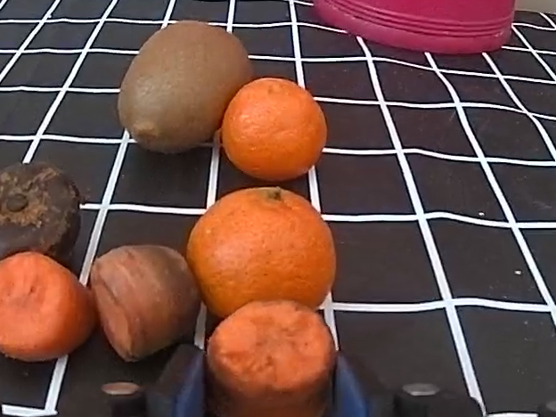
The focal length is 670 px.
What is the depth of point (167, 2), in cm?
41.6
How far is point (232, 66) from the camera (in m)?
0.26
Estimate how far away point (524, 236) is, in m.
0.24
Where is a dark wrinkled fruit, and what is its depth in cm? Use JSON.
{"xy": [26, 204], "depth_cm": 19.5}
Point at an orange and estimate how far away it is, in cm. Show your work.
Position in the image: (273, 127)
Edges: (224, 114), (323, 147)
Size in pixels = sqrt((323 - 224)^2 + (147 - 114)^2) = 104 px
Physical size: about 3.9 cm
Distance from the camera = focal length * physical size / size in pixels = 670 * 3.9 / 104 = 25.1 cm
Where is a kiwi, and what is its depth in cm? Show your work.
Position in the image: (184, 75)
Edges: (141, 145), (220, 27)
Size in pixels = sqrt((220 - 141)^2 + (145 - 27)^2) = 142 px
Physical size: about 5.7 cm
Distance from the camera = focal length * physical size / size in pixels = 670 * 5.7 / 142 = 26.9 cm
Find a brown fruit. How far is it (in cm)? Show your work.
Position in the image: (144, 289)
Edges: (99, 317), (192, 275)
Size in pixels = sqrt((192 - 99)^2 + (317 - 275)^2) = 102 px
Physical size: about 2.7 cm
Distance from the camera = focal length * physical size / size in pixels = 670 * 2.7 / 102 = 17.7 cm
